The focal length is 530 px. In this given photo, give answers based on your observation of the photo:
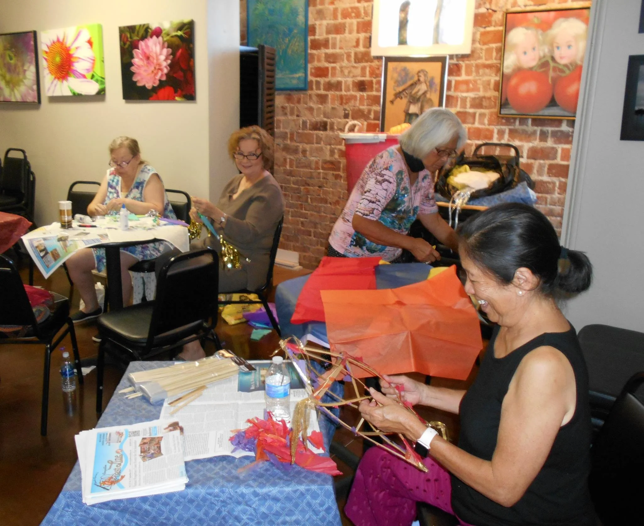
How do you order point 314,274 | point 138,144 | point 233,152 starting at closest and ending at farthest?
point 314,274
point 233,152
point 138,144

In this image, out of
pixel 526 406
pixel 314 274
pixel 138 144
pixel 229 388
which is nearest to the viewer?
pixel 526 406

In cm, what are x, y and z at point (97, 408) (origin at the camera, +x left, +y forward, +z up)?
(107, 254, -70)

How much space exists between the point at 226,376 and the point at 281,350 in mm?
1429

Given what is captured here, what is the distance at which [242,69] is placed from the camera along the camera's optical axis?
13.8ft

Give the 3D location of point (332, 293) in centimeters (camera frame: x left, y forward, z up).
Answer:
(-4, 181, -10)

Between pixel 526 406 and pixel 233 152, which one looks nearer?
pixel 526 406

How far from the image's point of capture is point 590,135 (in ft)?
7.41

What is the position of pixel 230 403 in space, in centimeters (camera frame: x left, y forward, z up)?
(25, 145, -38)

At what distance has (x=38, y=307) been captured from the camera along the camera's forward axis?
2498mm

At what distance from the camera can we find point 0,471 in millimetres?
2160

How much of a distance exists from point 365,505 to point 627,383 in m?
0.80

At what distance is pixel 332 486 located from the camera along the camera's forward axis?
1174mm

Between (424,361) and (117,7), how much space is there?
3.90 m

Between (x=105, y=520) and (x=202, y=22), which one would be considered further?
(x=202, y=22)

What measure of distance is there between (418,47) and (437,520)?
3514mm

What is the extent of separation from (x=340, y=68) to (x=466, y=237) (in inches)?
143

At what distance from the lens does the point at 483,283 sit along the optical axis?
47.9 inches

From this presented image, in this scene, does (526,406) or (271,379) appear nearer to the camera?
(526,406)

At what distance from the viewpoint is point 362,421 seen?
1265 mm

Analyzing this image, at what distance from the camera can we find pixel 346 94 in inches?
177

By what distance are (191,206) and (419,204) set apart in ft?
6.20

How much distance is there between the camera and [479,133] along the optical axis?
3.91m
